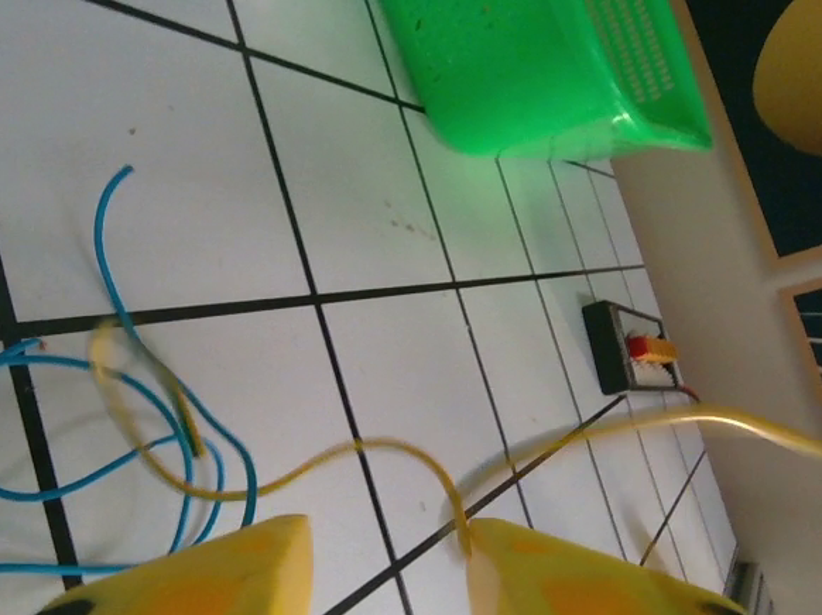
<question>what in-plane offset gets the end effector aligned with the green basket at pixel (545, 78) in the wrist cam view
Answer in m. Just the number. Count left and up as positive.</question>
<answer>-0.072, 0.068</answer>
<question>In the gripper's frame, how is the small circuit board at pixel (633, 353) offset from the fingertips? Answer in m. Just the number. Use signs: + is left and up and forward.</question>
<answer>-0.184, -0.117, 0.294</answer>
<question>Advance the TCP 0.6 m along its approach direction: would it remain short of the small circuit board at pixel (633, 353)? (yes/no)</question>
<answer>no</answer>
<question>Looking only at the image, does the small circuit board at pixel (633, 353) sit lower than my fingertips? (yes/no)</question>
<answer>no</answer>
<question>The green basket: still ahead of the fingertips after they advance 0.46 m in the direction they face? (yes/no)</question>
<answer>no</answer>
